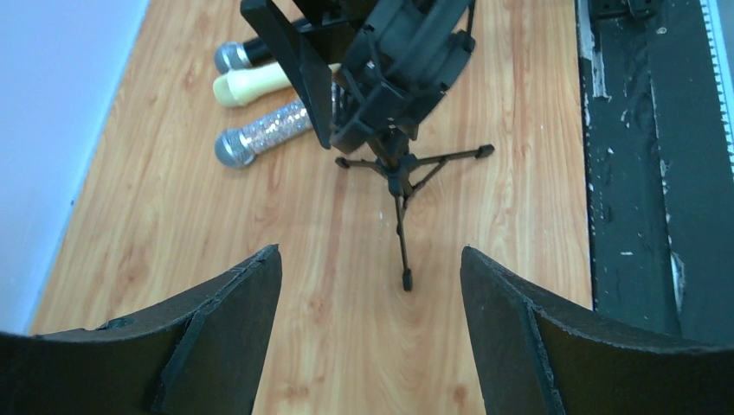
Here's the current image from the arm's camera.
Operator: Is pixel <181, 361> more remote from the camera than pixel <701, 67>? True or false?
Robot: False
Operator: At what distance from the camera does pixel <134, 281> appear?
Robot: Approximately 494 mm.
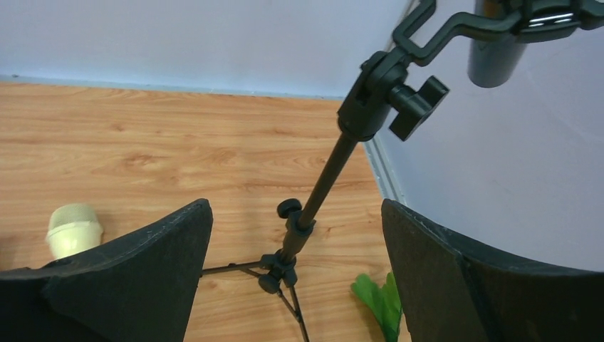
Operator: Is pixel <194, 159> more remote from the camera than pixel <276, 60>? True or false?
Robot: False
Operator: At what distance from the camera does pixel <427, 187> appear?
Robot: Approximately 487 mm.
